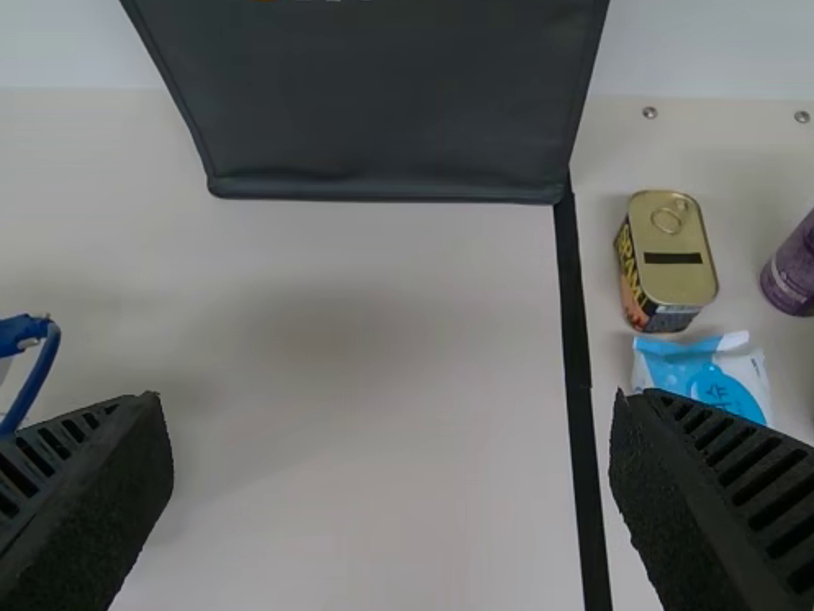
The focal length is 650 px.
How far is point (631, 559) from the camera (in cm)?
42.2
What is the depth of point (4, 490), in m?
0.08
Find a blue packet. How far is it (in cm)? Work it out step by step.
Location: (721, 372)
Edges: (633, 379), (767, 379)
Apparent size = 767 - 633 = 134 px
Real size ~ 8.5 cm
Depth = focal length * real size / apparent size = 650 * 8.5 / 134 = 41.2 cm
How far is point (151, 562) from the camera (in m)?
0.42
